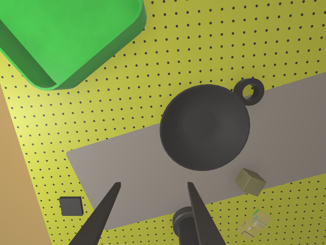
distance from the cube at pixel column 250, row 182 to the card at pixel column 255, row 224 is roughly 17cm
Between the cube at pixel column 250, row 182 and the card at pixel column 255, row 224, the more distant from the lens is the card.
Straight-line distance, the tile at pixel column 71, row 205 to the bowl at pixel column 204, row 127: 38cm.
The camera depth at the tile at pixel column 71, row 205 is 40cm.
